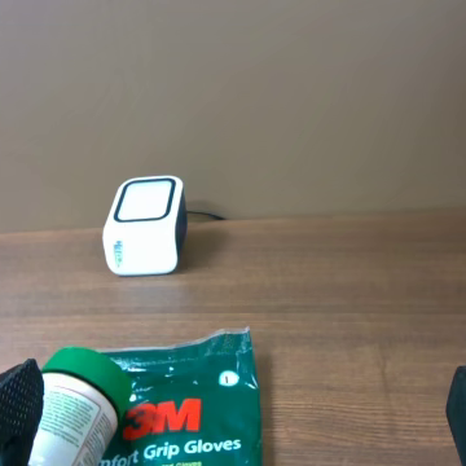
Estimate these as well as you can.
Which direction, right or left, would the green ribbed plastic lid need to go to end up on the other side of the packet at (190, 426) as seen by the camera? -> right
If we cropped this photo down to only its right half, would the green ribbed plastic lid still be in it? -> no
